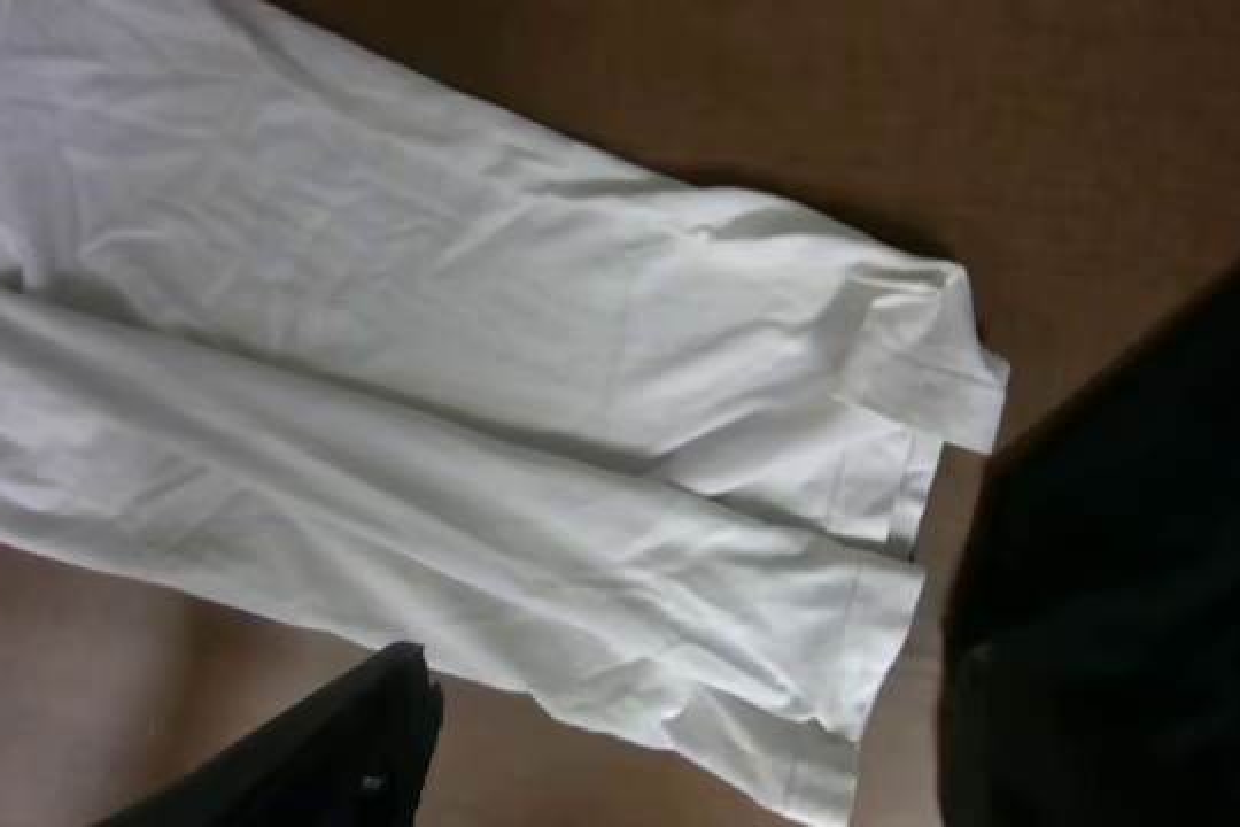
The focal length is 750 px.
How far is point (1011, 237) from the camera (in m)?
0.29
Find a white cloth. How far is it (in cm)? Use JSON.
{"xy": [451, 389], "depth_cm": 33.3}
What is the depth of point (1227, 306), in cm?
27.4
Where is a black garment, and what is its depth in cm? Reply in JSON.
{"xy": [1190, 619], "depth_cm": 27.8}
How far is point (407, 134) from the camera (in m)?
0.32
